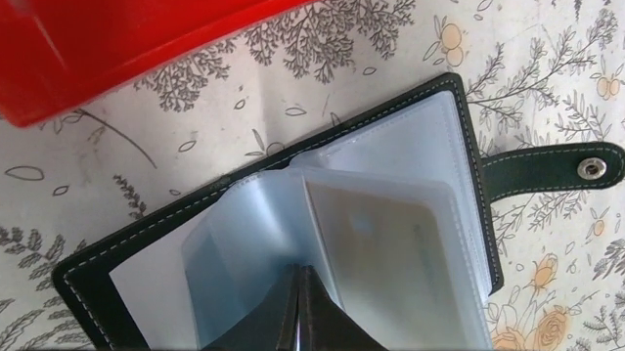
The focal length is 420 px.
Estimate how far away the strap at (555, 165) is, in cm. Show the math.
True span ≈ 2.0 cm
Edges: (553, 146), (558, 191)
Apparent span = √((558 - 553)² + (191 - 146)²) = 45 px
Depth = focal length × true span / apparent span = 420 × 2.0 / 45 = 18.7 cm
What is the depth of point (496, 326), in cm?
21.2
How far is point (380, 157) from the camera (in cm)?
15.1
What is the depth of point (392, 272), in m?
0.14
